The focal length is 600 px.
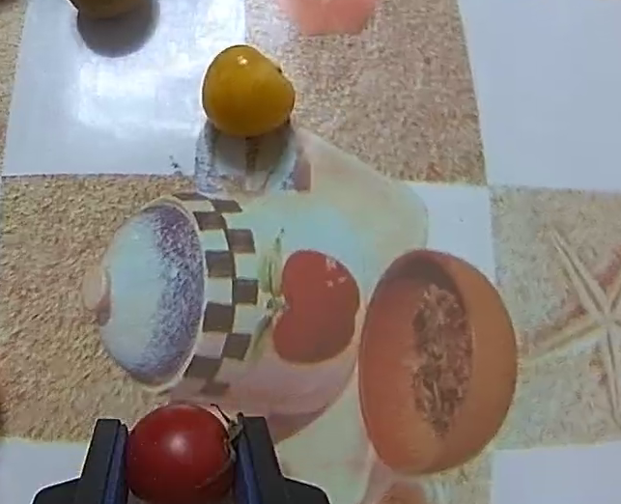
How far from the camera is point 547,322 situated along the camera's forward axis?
14.3 centimetres

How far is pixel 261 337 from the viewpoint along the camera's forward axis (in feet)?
0.447

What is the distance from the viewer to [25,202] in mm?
136

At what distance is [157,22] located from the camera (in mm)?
151

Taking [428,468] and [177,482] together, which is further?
[428,468]

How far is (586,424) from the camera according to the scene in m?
0.138

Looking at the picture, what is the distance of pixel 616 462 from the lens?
0.136 meters

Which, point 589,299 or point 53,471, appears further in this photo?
point 589,299

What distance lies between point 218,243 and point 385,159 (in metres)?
0.047

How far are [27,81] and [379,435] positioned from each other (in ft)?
0.422

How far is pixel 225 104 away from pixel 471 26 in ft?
0.259

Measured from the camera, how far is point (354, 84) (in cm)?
15.3

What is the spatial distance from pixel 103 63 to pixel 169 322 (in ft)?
0.236

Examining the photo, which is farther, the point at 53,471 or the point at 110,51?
the point at 110,51

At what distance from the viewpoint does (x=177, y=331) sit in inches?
5.28

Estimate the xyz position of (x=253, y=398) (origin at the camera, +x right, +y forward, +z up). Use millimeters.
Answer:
(-13, 133, -34)

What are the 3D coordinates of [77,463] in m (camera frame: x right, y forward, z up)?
(-0.053, 0.125, -0.050)

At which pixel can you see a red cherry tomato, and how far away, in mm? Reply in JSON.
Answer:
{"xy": [180, 459], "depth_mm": 98}
